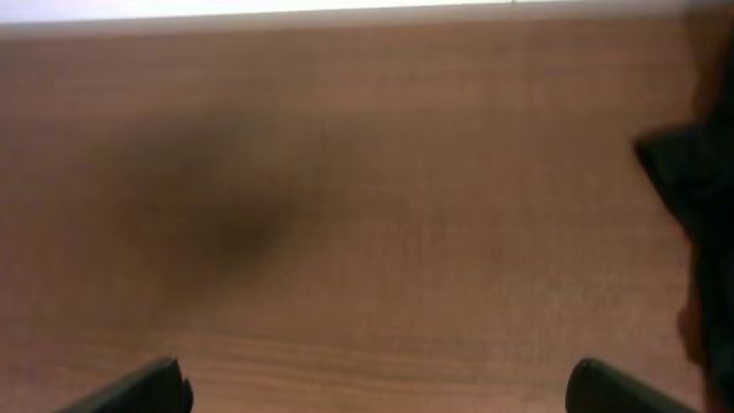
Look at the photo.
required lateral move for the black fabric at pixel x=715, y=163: Right.
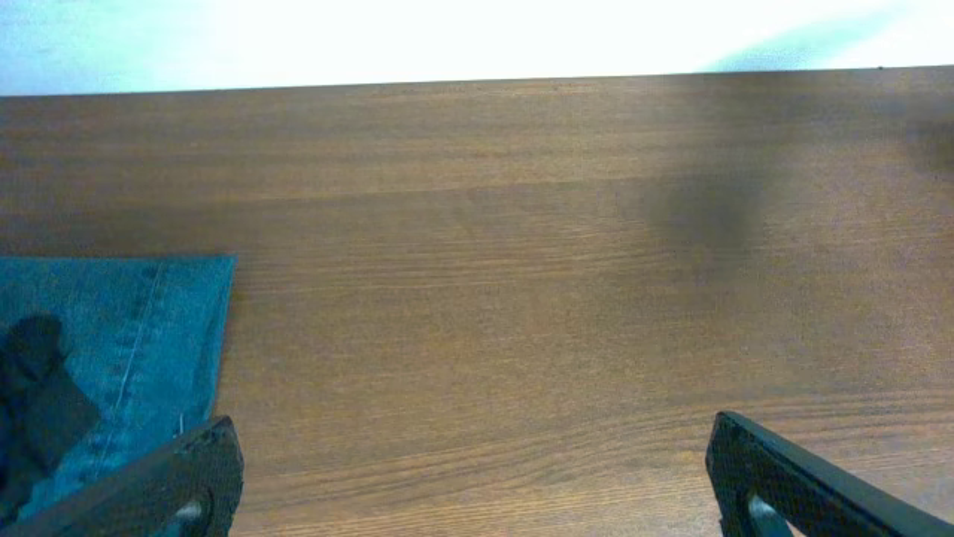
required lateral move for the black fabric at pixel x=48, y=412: Left.
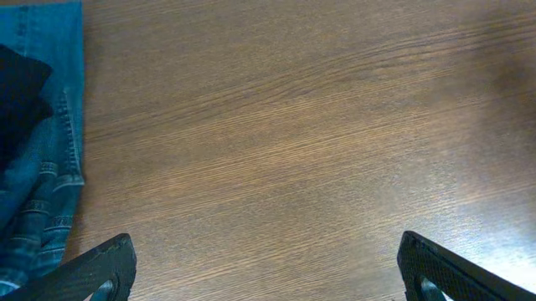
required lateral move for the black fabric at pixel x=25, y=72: Left.
